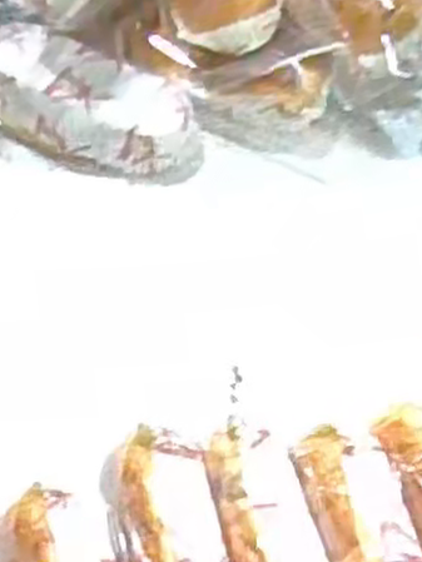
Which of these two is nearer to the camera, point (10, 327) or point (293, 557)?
point (293, 557)

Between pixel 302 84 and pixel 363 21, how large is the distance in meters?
0.053

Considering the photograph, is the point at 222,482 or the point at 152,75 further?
the point at 152,75

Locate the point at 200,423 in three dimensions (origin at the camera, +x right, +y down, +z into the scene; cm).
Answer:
(-0.6, 7.8, 50.7)

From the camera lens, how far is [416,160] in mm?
637

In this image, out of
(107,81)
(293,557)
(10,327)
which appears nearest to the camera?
(293,557)

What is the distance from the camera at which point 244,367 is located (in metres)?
0.544

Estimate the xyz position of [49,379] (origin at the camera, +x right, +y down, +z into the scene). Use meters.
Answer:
(-0.091, 0.056, 0.531)

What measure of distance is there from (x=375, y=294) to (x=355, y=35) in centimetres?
15.7

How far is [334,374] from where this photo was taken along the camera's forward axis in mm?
537

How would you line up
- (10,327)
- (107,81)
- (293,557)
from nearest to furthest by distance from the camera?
(293,557), (10,327), (107,81)

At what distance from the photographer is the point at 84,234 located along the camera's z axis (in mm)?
592

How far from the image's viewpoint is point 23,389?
525 mm

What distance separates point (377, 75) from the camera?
0.606m

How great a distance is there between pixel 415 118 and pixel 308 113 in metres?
0.079

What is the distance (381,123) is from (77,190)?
0.209 metres

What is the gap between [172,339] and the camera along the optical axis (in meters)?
0.556

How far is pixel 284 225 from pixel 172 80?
11.8 centimetres

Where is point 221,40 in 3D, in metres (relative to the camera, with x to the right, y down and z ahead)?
(0.006, -0.147, 0.606)

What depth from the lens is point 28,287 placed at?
0.565 metres

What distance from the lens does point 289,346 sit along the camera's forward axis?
555mm

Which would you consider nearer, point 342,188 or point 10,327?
point 10,327

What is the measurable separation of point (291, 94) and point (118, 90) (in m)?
0.109
